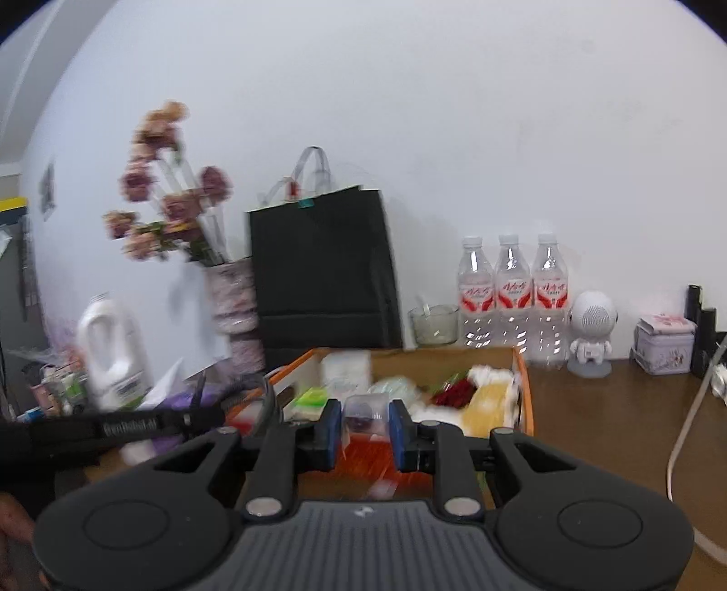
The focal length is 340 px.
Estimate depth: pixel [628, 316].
460mm
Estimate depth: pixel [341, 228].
514mm
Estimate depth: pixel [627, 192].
402mm
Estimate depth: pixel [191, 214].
526mm
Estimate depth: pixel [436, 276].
582mm
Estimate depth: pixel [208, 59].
608mm
